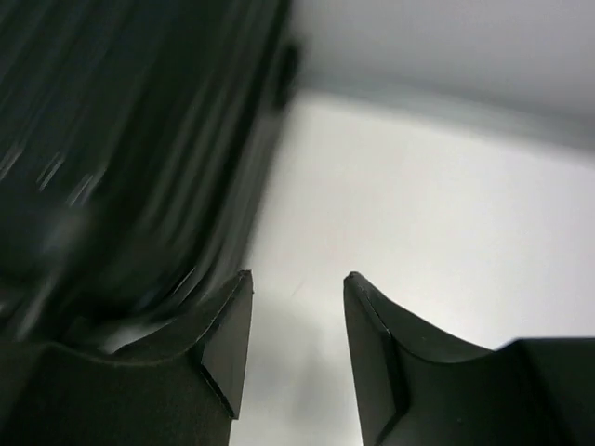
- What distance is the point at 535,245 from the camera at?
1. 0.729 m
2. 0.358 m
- 2. 0.358 m
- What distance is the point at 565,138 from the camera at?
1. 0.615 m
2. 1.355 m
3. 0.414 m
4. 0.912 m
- 3. 0.414 m
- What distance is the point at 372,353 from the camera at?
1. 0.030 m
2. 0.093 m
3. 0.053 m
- 2. 0.093 m
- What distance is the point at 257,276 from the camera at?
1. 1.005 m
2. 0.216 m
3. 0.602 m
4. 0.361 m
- 4. 0.361 m
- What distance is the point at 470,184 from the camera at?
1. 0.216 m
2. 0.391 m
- 2. 0.391 m
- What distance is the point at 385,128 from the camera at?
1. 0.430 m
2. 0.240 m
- 1. 0.430 m
